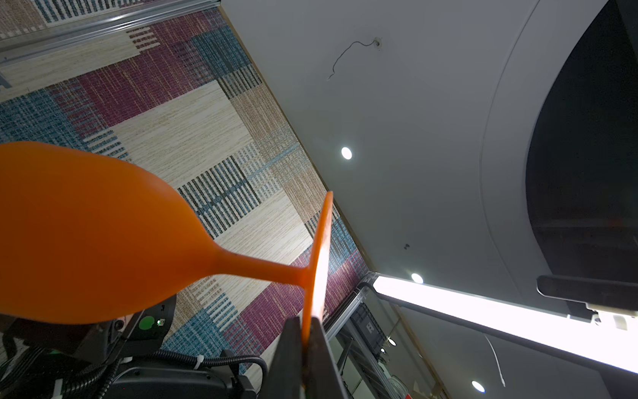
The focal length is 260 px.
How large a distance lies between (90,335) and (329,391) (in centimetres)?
21.6

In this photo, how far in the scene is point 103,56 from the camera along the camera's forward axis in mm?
594

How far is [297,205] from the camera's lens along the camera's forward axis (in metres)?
0.825

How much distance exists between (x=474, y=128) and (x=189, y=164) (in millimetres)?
1552

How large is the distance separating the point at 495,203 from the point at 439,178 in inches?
14.01

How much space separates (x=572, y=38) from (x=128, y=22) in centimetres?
159.4

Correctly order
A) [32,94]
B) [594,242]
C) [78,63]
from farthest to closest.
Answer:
[594,242] > [78,63] > [32,94]

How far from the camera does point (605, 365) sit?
430 millimetres

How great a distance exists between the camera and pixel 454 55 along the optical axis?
1.378 metres

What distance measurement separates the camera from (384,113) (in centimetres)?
190.2

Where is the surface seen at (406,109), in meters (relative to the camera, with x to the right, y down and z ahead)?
(0.590, -0.584, 1.759)

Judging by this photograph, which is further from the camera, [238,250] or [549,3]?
[549,3]

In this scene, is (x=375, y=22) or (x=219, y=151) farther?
(x=375, y=22)

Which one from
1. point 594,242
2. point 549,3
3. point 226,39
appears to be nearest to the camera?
point 226,39

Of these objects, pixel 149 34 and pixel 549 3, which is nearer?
pixel 149 34

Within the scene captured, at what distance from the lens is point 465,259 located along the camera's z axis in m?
2.156

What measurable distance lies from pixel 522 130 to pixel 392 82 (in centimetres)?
76.8

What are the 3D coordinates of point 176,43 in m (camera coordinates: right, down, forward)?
(-0.407, -0.416, 0.682)

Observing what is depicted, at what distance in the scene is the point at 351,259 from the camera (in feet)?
3.053

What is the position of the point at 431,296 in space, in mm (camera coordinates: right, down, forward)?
(296, 239, 715)

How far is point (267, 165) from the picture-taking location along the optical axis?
78.2cm

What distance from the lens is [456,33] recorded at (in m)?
1.317

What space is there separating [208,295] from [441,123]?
159.9 centimetres
